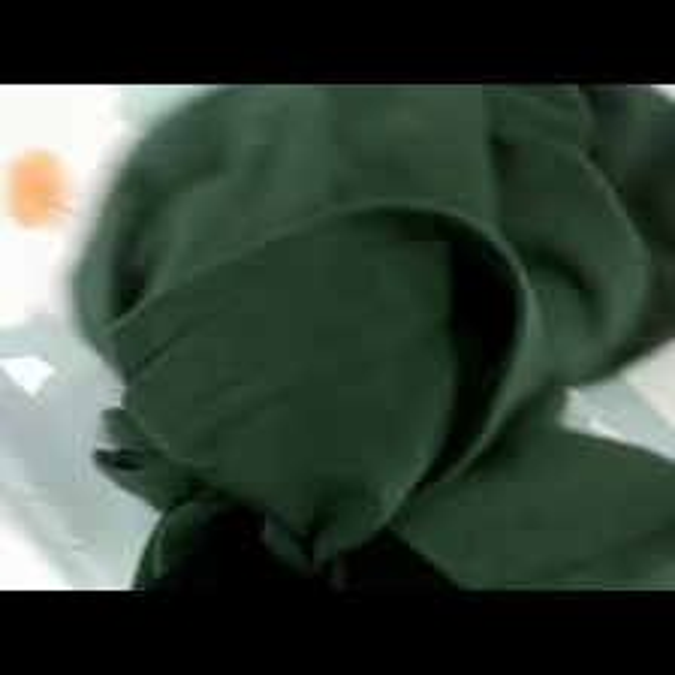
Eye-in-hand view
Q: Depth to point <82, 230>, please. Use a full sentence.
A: Measured from the camera, point <82, 230> is 32.6cm away.
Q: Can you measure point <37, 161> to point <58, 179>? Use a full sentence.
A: The 3D distance between point <37, 161> and point <58, 179> comes to 1.4cm.
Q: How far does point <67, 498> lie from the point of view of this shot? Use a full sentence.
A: Measured from the camera, point <67, 498> is 35.7cm away.
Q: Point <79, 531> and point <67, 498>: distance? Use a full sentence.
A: A string stretched from point <79, 531> to point <67, 498> would measure 1.8cm.
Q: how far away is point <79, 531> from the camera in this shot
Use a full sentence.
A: The depth of point <79, 531> is 35.9cm.
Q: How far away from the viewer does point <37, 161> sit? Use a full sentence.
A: The depth at point <37, 161> is 32.8cm.
